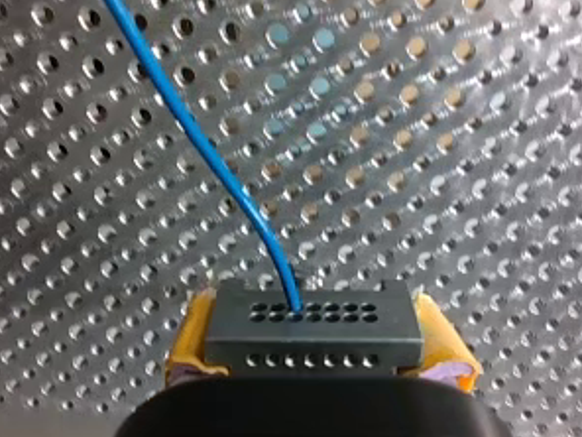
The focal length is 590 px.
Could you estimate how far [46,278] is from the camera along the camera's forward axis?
31.1cm

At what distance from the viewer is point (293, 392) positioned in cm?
8.1

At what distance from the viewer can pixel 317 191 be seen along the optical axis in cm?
28.4

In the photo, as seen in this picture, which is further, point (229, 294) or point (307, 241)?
point (307, 241)

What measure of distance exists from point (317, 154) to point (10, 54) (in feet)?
0.468

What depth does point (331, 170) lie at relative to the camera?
0.917ft

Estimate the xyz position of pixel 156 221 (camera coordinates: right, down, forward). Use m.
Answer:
(-0.067, 0.001, 0.295)

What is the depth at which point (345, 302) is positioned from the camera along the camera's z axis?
0.400ft

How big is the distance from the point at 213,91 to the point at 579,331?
0.730ft

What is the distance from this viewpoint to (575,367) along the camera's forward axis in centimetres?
31.6

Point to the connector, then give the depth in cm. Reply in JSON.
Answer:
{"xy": [315, 323], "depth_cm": 11.6}

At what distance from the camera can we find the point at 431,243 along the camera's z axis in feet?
0.956

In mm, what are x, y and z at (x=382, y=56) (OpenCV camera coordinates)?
(40, -70, 257)

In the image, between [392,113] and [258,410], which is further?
[392,113]

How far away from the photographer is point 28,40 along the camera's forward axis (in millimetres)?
265

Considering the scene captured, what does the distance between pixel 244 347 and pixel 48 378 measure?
26.7 centimetres

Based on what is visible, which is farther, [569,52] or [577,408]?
[577,408]

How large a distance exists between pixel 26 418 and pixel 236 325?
29.2 cm

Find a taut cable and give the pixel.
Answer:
(191, 132)
